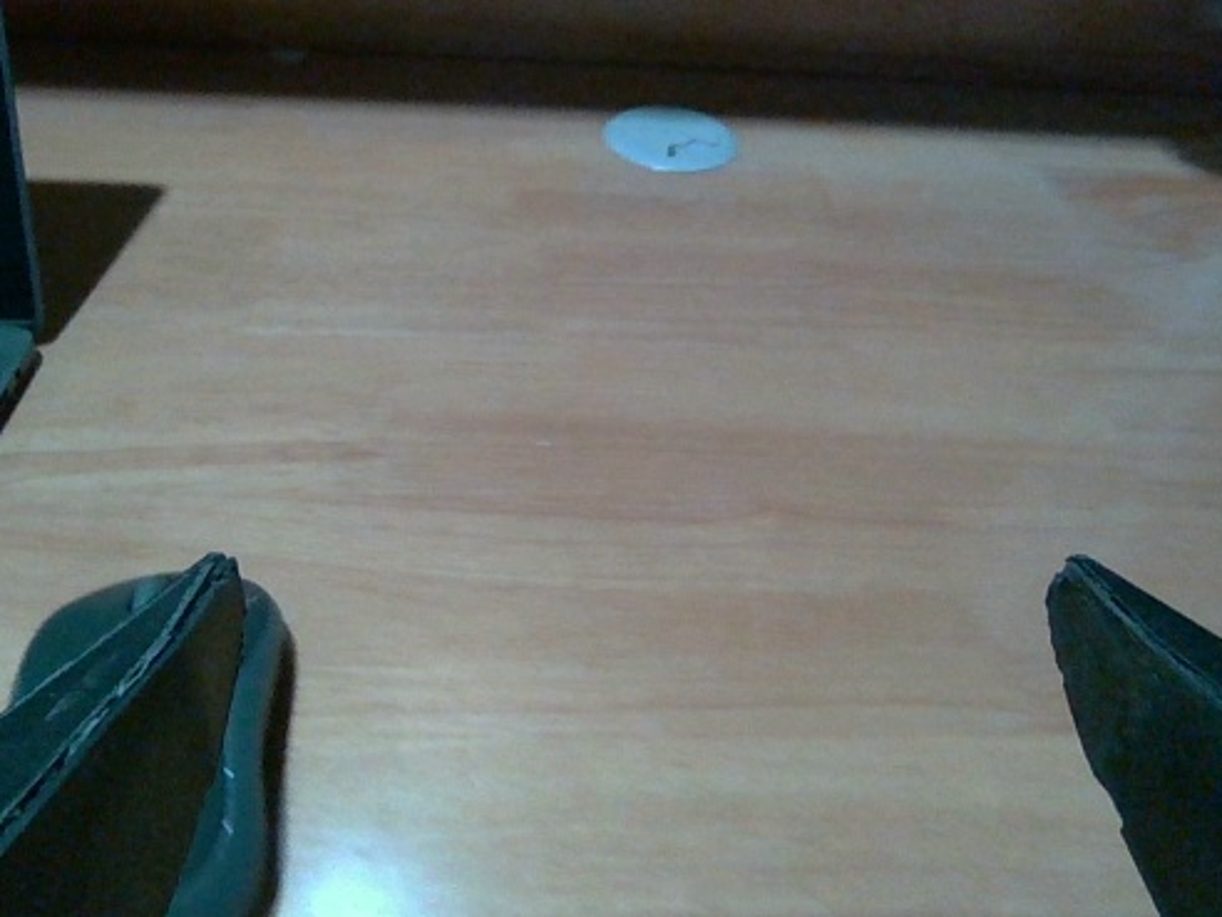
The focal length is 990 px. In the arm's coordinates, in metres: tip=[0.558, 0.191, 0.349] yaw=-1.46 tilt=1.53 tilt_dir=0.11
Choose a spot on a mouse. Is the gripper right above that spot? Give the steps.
Mouse: at (227, 875)
Where the gripper would land: below the picture
Offset right in the picture ≈ -0.070 m
Offset up in the picture ≈ 0.038 m
Picture right, in the arm's axes = (cos(yaw), sin(yaw)) = (cos(-1.46), sin(-1.46)) = (0.111, -0.994)
Picture up, in the arm's axes = (-sin(yaw), cos(yaw)) = (0.994, 0.111)
Move = offset right · picture right + offset up · picture up = -0.070 · (0.111, -0.994) + 0.038 · (0.994, 0.111) = (0.030, 0.074) m
New position = tip + move = (0.558, 0.191) + (0.030, 0.074) = (0.588, 0.265) m
Length of the move = √(0.030² + 0.074²) = 0.080 m
Lined up (within 0.02 m)? 0.080 ≥ 0.02, so no
